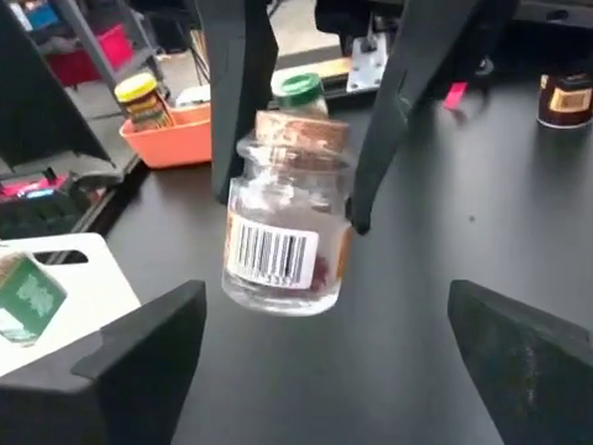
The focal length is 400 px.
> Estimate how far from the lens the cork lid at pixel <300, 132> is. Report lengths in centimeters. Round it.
11 centimeters.
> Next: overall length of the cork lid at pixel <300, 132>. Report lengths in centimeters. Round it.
3 centimeters.
